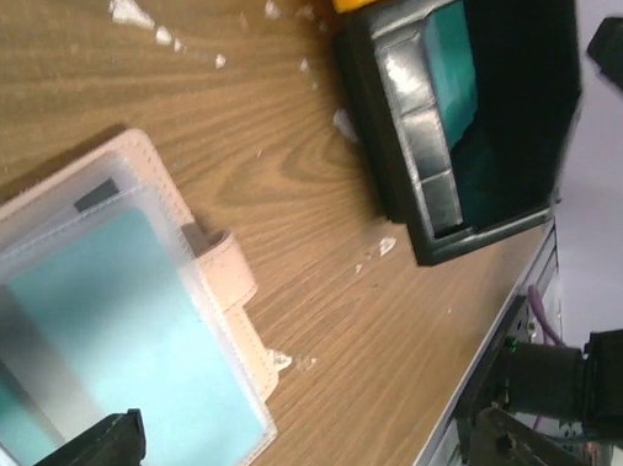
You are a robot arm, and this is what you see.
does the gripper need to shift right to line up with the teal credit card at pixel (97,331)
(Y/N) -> N
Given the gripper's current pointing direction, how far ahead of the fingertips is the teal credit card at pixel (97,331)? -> 3.0 centimeters
